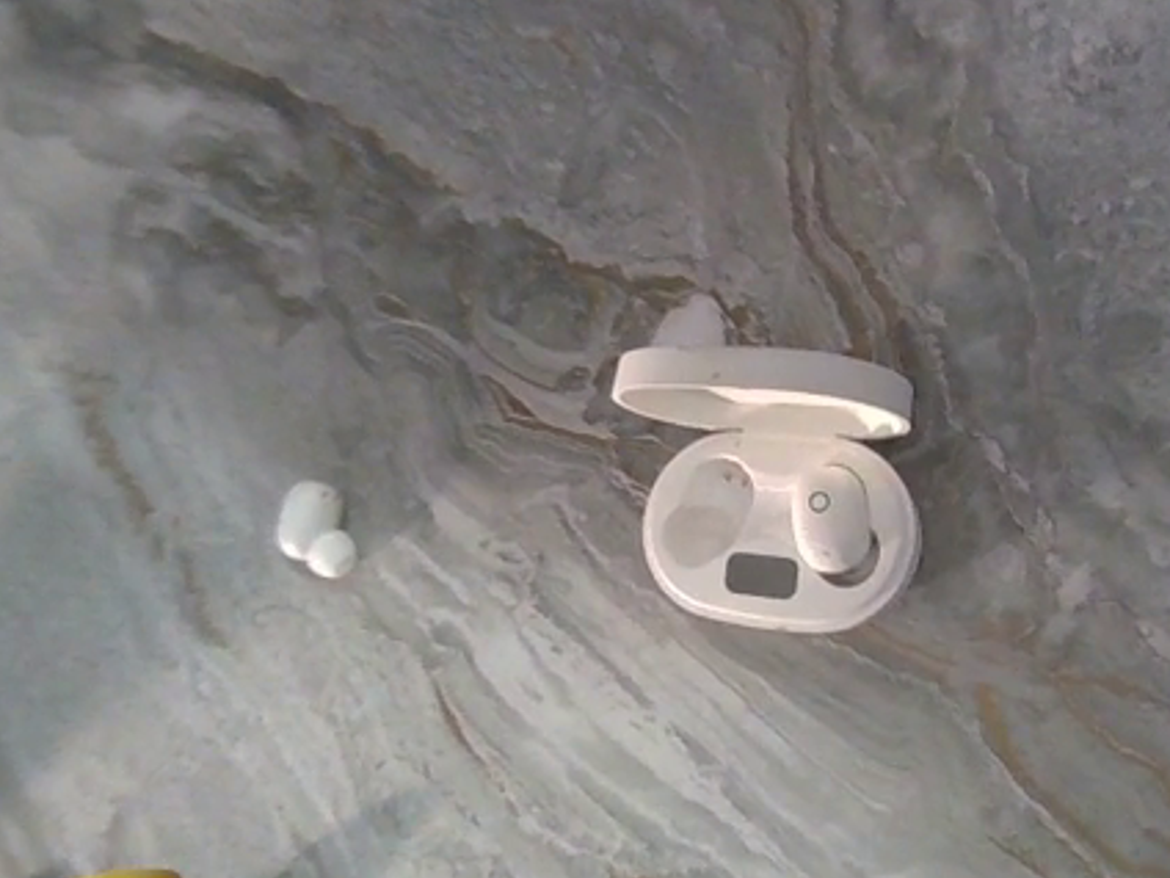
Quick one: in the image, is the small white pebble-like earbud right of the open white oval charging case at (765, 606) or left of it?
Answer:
Left.
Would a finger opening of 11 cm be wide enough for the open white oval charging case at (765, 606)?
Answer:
Yes.
